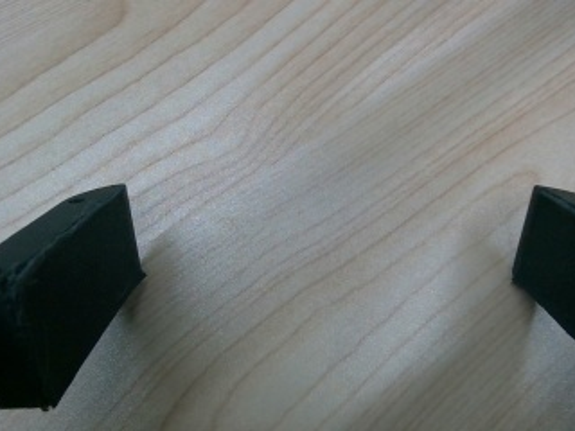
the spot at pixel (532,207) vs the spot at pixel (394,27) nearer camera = spot at pixel (532,207)
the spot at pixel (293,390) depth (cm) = 8.8
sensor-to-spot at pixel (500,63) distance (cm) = 12.1
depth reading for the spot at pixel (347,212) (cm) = 10.4
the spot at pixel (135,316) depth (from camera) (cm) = 9.5
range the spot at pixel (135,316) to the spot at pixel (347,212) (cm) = 5.9
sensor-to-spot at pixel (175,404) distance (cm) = 8.8
